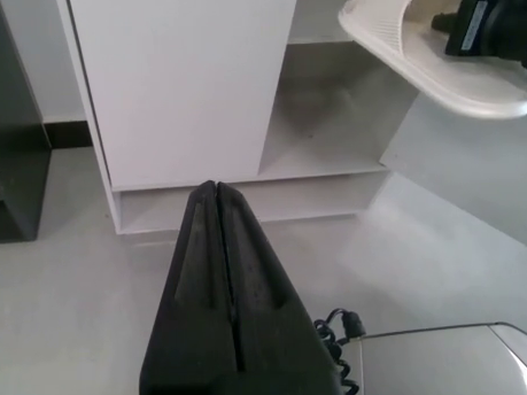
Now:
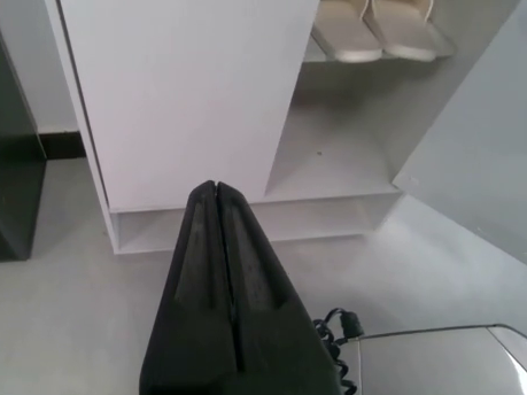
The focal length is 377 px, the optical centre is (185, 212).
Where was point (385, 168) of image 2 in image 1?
[372, 147]
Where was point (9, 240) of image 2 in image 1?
[18, 222]
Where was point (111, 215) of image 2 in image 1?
[114, 194]
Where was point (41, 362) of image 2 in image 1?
[50, 334]
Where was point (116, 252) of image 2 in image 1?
[118, 232]
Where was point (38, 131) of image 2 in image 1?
[43, 121]
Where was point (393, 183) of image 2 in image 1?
[380, 161]
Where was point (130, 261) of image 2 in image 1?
[132, 241]
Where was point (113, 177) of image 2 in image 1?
[114, 156]
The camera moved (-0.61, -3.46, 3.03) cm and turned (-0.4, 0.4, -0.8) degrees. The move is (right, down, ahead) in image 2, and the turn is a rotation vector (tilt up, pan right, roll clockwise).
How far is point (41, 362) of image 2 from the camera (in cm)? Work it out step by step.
In image 1: (50, 334)
Lens distortion: small
With the camera's turn undone = (50, 334) rotated by (0.4, -0.4, 0.8) degrees = (46, 329)
Shift in y = 329 - 362 = -33 px
Pixels from centre = 329 - 212 = 117 px
Depth = (focal length * move down - pixels from centre * move ahead) / shift = (377 * (-3.46) - 117 * 3.03) / (-33) = (-1304.42 - 354.51) / (-33) = -1658.93 / (-33) = 50.3 cm
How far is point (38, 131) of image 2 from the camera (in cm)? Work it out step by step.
In image 1: (43, 121)
Lens distortion: small
With the camera's turn undone = (43, 121) rotated by (0.4, -0.4, 0.8) degrees = (41, 116)
Shift in y = 116 - 131 = -15 px
Pixels from centre = 116 - 212 = -96 px
Depth = (focal length * move down - pixels from centre * move ahead) / shift = (377 * (-3.46) - (-96) * 3.03) / (-15) = (-1304.42 - (-290.88)) / (-15) = -1013.54 / (-15) = 67.6 cm
